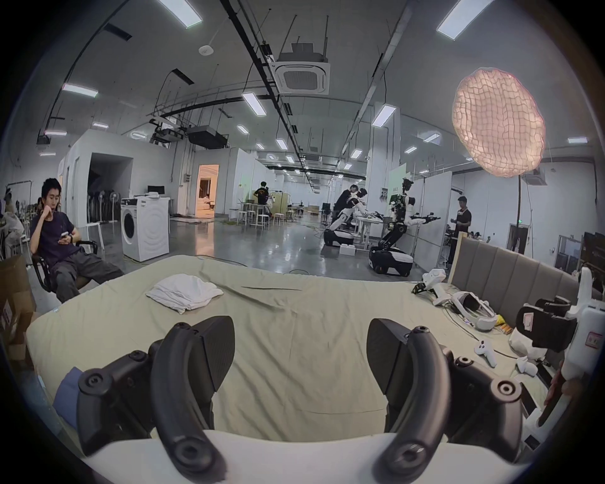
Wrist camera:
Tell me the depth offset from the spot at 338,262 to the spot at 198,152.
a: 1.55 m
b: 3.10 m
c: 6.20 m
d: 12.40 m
b: 3.10 m
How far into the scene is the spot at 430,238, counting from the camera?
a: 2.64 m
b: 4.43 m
a: 2.64 m
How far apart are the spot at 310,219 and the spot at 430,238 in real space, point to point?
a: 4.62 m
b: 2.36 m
a: 4.62 m
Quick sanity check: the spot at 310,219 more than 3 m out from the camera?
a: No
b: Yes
b: Yes
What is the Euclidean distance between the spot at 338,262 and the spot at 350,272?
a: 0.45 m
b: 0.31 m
a: 0.45 m
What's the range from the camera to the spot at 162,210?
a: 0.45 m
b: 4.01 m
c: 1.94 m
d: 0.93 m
c: 1.94 m
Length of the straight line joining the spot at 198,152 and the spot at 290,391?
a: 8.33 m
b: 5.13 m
a: 8.33 m
